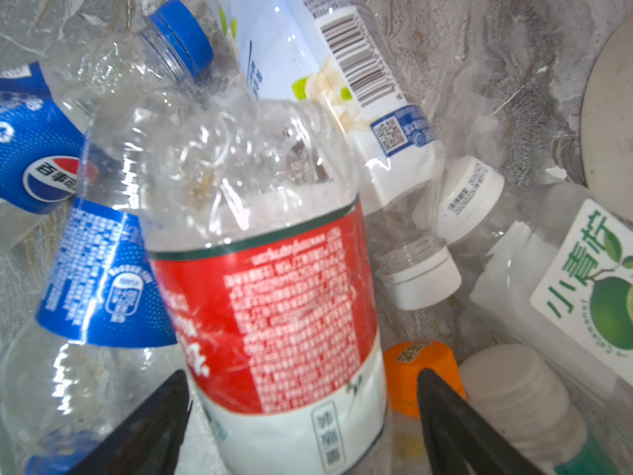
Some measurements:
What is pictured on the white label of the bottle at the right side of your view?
Green fruit and leaves
Which of these is closer to the viewer: the spot at (54, 287) or the spot at (6, 17)?
The spot at (54, 287).
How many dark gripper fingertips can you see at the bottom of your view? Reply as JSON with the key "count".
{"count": 2}
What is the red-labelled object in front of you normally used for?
Holding a drink
Tell me how far into the scene the spot at (485, 336) sits, measured from the camera.
Roughly 154 mm.
